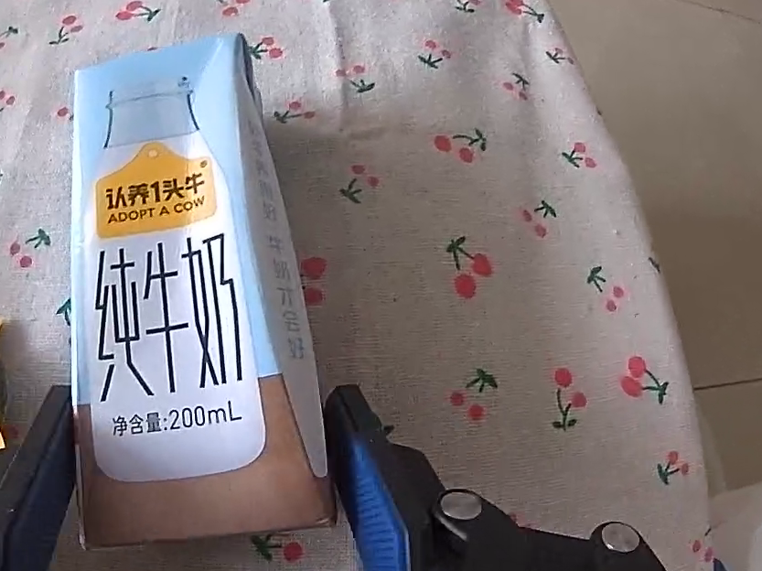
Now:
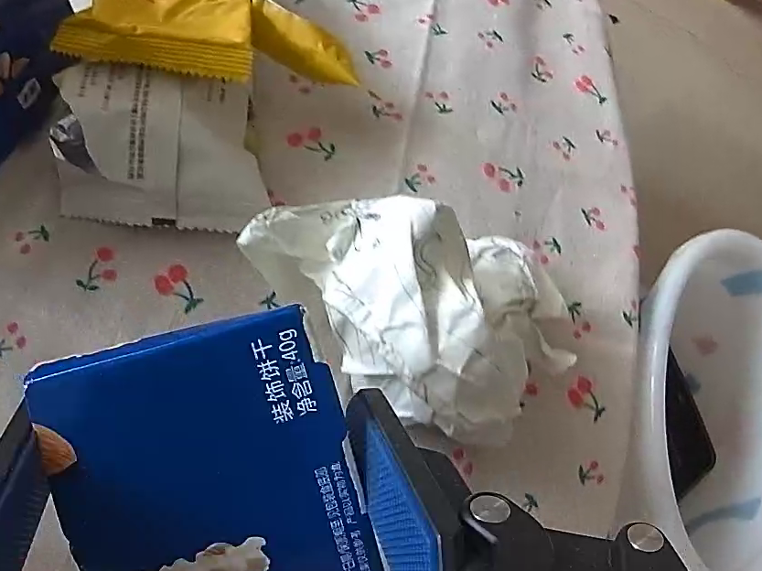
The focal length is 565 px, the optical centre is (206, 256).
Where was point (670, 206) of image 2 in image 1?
[676, 211]
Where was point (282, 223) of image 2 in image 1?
out of view
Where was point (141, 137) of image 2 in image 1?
out of view
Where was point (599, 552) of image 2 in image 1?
on the gripper
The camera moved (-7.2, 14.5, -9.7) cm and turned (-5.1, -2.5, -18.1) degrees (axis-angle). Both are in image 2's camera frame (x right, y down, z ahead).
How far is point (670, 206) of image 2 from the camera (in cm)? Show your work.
In image 1: (676, 211)
Lens distortion: too large to triangulate
Depth: about 52.6 cm
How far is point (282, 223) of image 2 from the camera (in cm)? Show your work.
In image 1: out of view, so can't triangulate
Depth: about 16.1 cm
